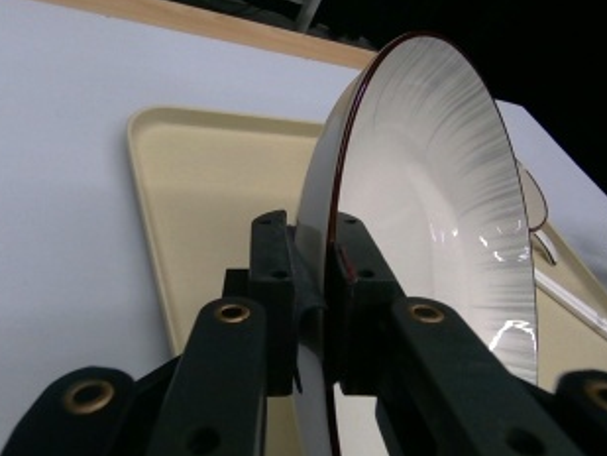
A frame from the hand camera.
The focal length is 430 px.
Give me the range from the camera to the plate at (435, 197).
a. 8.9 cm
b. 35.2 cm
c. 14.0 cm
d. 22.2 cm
d
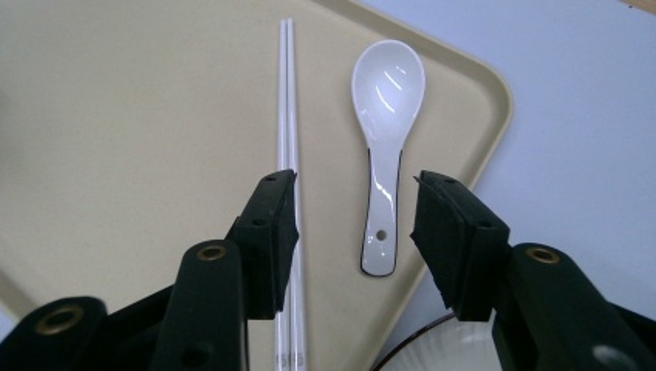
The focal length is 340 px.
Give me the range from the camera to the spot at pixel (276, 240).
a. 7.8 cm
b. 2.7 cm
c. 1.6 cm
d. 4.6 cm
a
